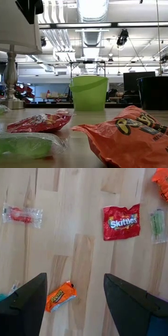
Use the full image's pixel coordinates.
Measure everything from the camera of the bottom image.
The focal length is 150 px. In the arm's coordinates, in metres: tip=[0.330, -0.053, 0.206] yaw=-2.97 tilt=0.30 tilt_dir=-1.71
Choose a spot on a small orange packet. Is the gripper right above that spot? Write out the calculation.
Small orange packet: at (60, 296)
Going straight down, the gripper lands at: (58, 255)
Error right in the picture ≈ 0.004 m
Error up in the picture ≈ -0.085 m
Picture right, in the arm's axes = (cos(yaw), sin(yaw)) = (cos(-2.97), sin(-2.97)) = (-0.985, -0.171)
Picture up, in the arm's axes = (-sin(yaw), cos(yaw)) = (0.171, -0.985)
Move = error right × picture right + error up × picture up = 0.004 × (-0.985, -0.171) + (-0.085) × (0.171, -0.985) = (-0.018, 0.083) m
Goal = tip + move = (0.330, -0.053) + (-0.018, 0.083) = (0.312, 0.030) m
Length of the move = √((-0.018)² + 0.083²) = 0.085 m
Lined up (within 0.02 m)? 0.085 ≥ 0.02, so no
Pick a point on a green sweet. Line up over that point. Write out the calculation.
Green sweet: at (157, 225)
Going straight down, the gripper lands at: (58, 255)
Error right in the picture ≈ 0.213 m
Error up in the picture ≈ 0.065 m
Picture right, in the arm's axes = (cos(yaw), sin(yaw)) = (cos(-2.97), sin(-2.97)) = (-0.985, -0.171)
Picture up, in the arm's axes = (-sin(yaw), cos(yaw)) = (0.171, -0.985)
Move = error right × picture right + error up × picture up = 0.213 × (-0.985, -0.171) + 0.065 × (0.171, -0.985) = (-0.199, -0.100) m
Goal = tip + move = (0.330, -0.053) + (-0.199, -0.100) = (0.131, -0.153) m
Length of the move = √((-0.199)² + (-0.100)²) = 0.223 m
Lined up before the move (within 0.02 m)? 0.223 ≥ 0.02, so no
